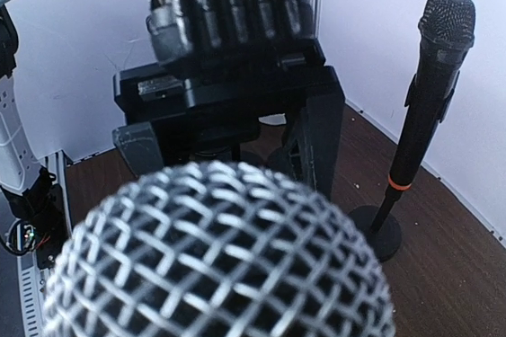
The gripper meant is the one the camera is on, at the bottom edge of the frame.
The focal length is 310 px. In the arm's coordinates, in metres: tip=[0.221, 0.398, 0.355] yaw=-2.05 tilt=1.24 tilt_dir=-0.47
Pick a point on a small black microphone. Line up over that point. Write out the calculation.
Small black microphone: pixel (446, 24)
Where the gripper would land: below the picture
Error right in the picture: about 0.165 m
Error up in the picture: about 0.162 m
Picture right, in the arm's axes = (cos(yaw), sin(yaw)) = (cos(-2.05), sin(-2.05)) = (-0.461, -0.887)
Picture up, in the arm's axes = (-sin(yaw), cos(yaw)) = (0.887, -0.461)
Move = error right * picture right + error up * picture up = 0.165 * (-0.461, -0.887) + 0.162 * (0.887, -0.461) = (0.068, -0.221) m
Goal = tip + move = (0.221, 0.398) + (0.068, -0.221) = (0.289, 0.177) m
Distance to move = sqrt(0.068^2 + (-0.221)^2) = 0.231 m
Lined up already (within 0.02 m)? 0.231 >= 0.02, so no
